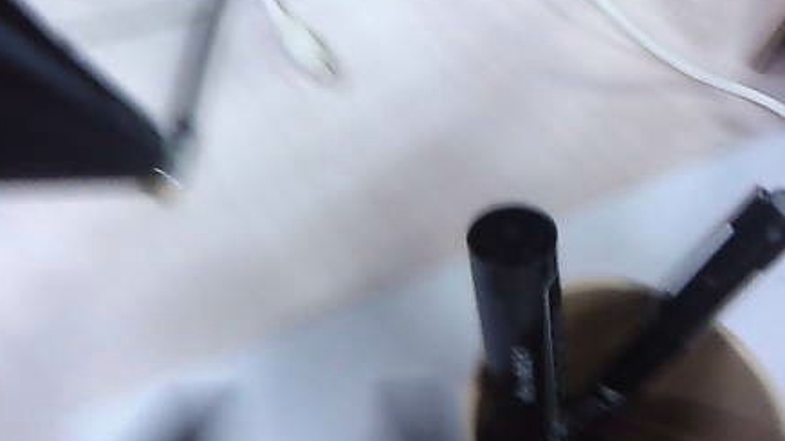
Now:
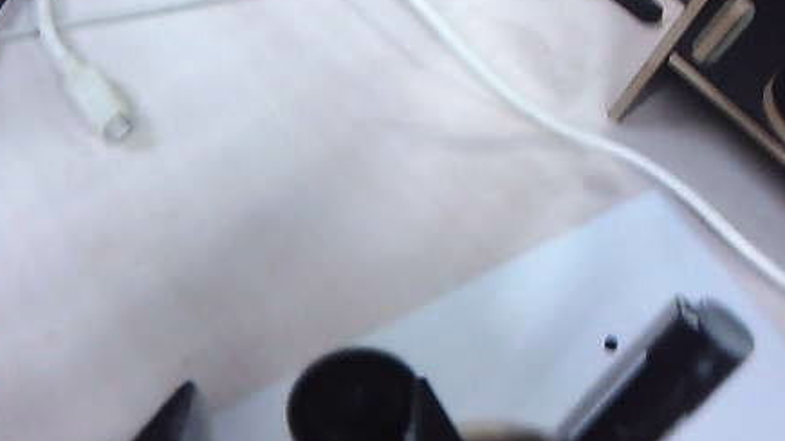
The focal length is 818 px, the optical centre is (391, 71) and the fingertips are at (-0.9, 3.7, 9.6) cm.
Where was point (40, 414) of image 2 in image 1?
[274, 275]
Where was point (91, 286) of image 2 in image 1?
[307, 190]
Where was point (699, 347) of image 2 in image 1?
[769, 219]
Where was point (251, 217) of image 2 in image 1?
[428, 143]
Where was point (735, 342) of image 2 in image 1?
out of view
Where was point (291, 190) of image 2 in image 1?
[459, 123]
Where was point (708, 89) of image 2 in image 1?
out of view
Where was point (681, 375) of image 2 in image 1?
[756, 241]
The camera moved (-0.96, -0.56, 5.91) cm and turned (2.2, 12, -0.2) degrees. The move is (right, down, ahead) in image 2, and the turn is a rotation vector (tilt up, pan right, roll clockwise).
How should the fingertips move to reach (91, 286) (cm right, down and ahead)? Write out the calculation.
Same point in image 1: (307, 190)
Lens distortion: small
With the camera's turn undone = (307, 190) rotated by (-2.2, -12, 0.2) degrees = (126, 228)
Shift in y = 228 - 286 = -58 px
Pixels from centre = 228 - 71 = 157 px
Depth = (focal length * move down - pixels from centre * move ahead) / shift = (818 * (-0.56) - 157 * 5.91) / (-58) = (-458.08 - 927.87) / (-58) = -1385.95 / (-58) = 23.9 cm
Right of the camera = (x - centre x) * depth / focal length = (91 - 391) * 23.9 / 818 = -8.8 cm
Down from the camera = (y - centre y) * depth / focal length = (286 - 71) * 23.9 / 818 = 6.3 cm
Offset = (right, down, depth) - fingertips = (-8.8, 6.3, 23.9) - (-0.9, 3.7, 9.6) = (-7.9, 2.6, 14.3) cm
Would the fingertips close on that exact spot? no
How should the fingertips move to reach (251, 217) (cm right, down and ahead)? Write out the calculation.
Same point in image 1: (428, 143)
Lens distortion: small
With the camera's turn undone = (428, 143) rotated by (-2.2, -12, 0.2) degrees = (255, 176)
Shift in y = 176 - 217 = -41 px
Pixels from centre = 176 - 71 = 105 px
Depth = (focal length * move down - pixels from centre * move ahead) / shift = (818 * (-0.56) - 105 * 5.91) / (-41) = (-458.08 - 620.55) / (-41) = -1078.63 / (-41) = 26.3 cm
Right of the camera = (x - centre x) * depth / focal length = (251 - 391) * 26.3 / 818 = -4.5 cm
Down from the camera = (y - centre y) * depth / focal length = (217 - 71) * 26.3 / 818 = 4.7 cm
Offset = (right, down, depth) - fingertips = (-4.5, 4.7, 26.3) - (-0.9, 3.7, 9.6) = (-3.6, 1.0, 16.7) cm
Would the fingertips close on that exact spot? no
